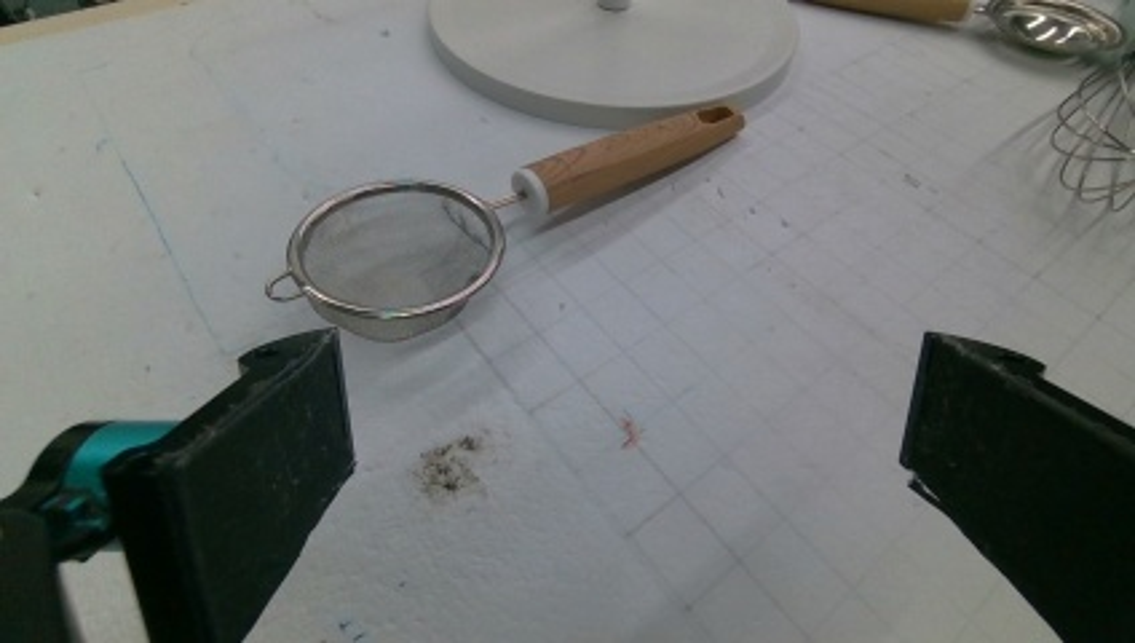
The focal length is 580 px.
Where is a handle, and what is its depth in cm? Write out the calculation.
Position in the image: (600, 167)
Edges: (621, 131), (637, 177)
Size in pixels = √((637 − 621)² + (177 − 131)²) = 49 px
True size ≈ 2.0 cm
Distance from the camera = focal length × true size / size in pixels = 580 × 2.0 / 49 = 23.7 cm
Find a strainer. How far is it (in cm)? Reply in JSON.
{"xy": [394, 247], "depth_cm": 22.2}
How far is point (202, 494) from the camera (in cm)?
5.8
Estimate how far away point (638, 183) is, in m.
0.253
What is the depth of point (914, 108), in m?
0.300
